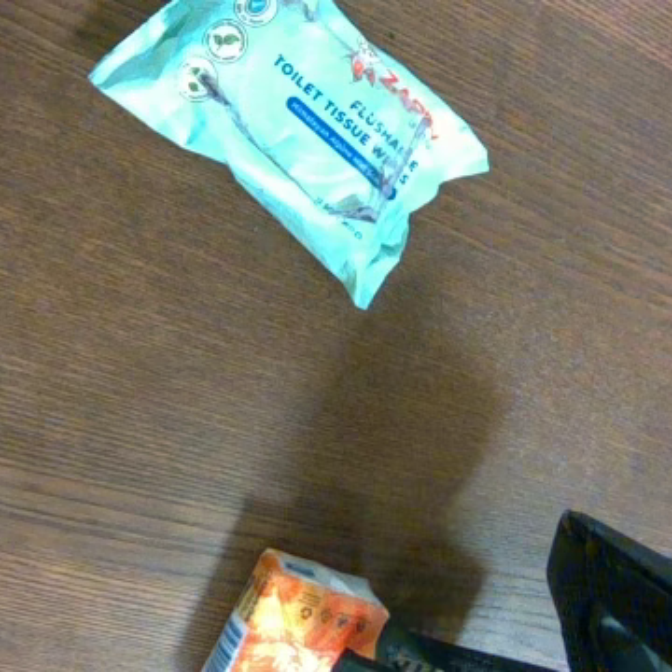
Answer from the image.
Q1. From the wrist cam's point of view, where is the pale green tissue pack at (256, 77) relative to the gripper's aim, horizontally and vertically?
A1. 0 mm right and 61 mm up.

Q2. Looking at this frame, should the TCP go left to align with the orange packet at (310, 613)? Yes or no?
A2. No.

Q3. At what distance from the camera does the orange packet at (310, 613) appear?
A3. 234 mm.

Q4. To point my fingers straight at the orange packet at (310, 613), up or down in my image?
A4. Down.

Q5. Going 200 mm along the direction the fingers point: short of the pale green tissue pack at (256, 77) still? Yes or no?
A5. No.

